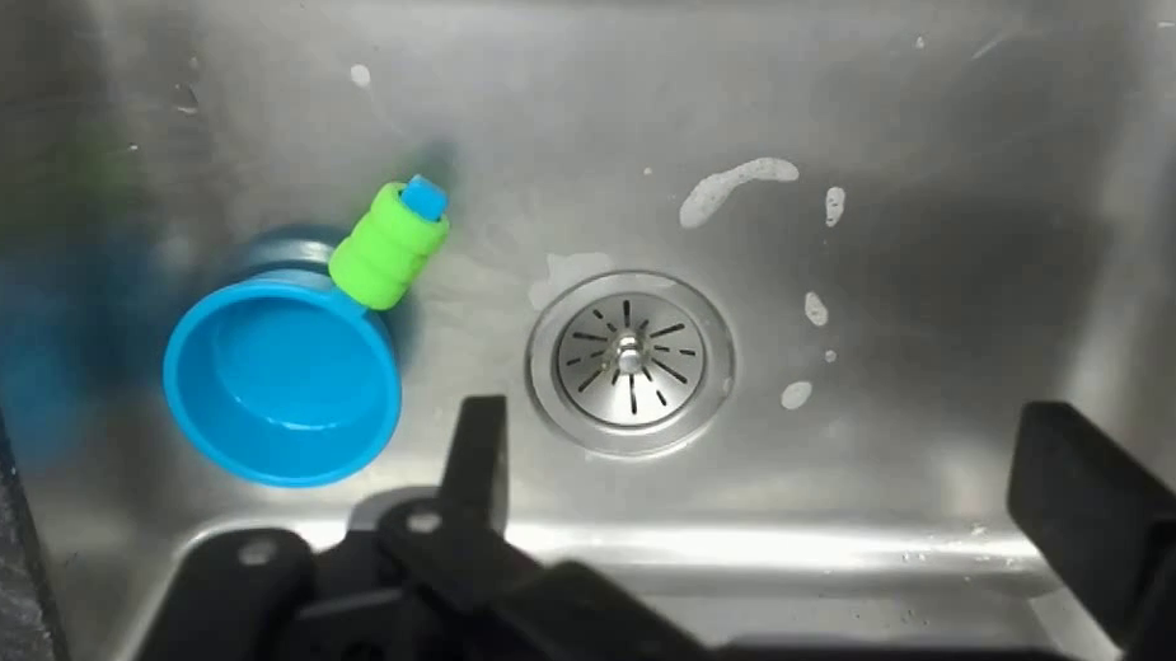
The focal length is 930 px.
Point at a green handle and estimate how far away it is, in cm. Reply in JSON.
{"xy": [390, 252], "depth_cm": 42.9}
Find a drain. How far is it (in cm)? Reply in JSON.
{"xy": [632, 359], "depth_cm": 51.4}
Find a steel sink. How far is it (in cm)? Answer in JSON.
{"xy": [900, 99], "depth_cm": 44.7}
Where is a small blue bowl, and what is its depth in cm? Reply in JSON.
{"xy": [284, 385], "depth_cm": 52.2}
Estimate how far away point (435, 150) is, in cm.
45.9
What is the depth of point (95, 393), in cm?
46.4
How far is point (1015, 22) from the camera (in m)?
0.43
